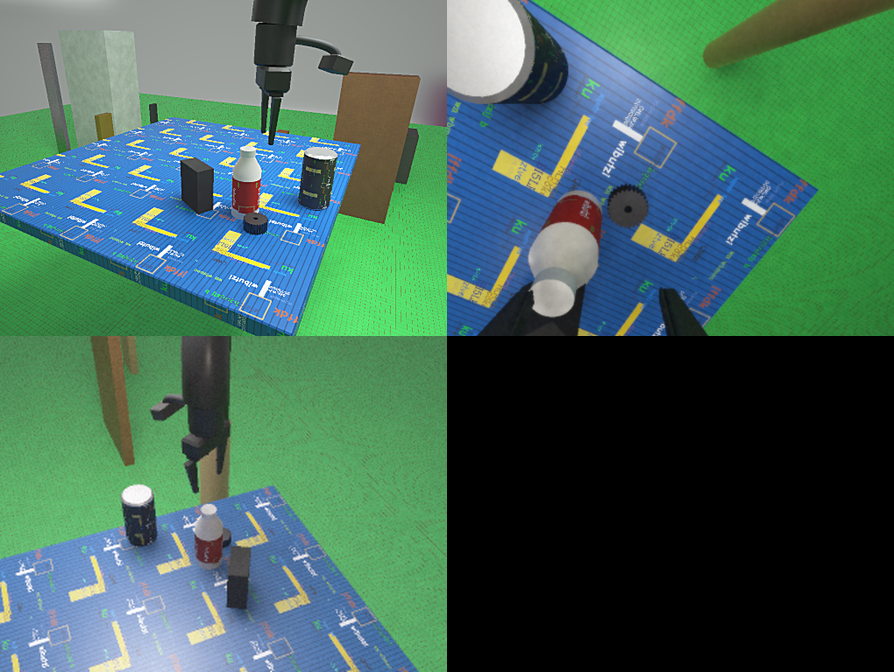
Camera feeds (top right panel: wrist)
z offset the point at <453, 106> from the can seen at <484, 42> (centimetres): 10
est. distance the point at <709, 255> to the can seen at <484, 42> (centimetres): 31
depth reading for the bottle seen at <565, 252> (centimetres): 17
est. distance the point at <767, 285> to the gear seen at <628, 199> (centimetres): 123
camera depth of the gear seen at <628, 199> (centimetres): 27
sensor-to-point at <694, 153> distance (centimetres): 30
